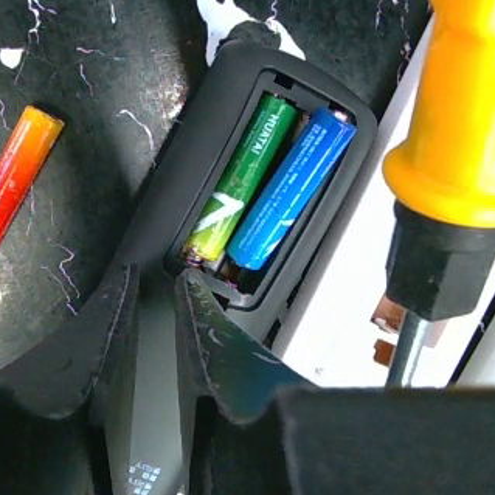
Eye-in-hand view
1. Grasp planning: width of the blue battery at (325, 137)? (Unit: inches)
Approximately 0.4in.
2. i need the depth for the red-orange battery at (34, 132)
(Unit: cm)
Approximately 15.0cm.
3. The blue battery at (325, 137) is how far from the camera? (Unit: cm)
Approximately 14.5cm.
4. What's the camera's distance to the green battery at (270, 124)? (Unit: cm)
Approximately 14.5cm.
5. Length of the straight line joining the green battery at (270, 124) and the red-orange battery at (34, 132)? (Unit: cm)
Approximately 5.8cm.
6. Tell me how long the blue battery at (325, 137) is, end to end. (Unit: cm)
Approximately 4.4cm.
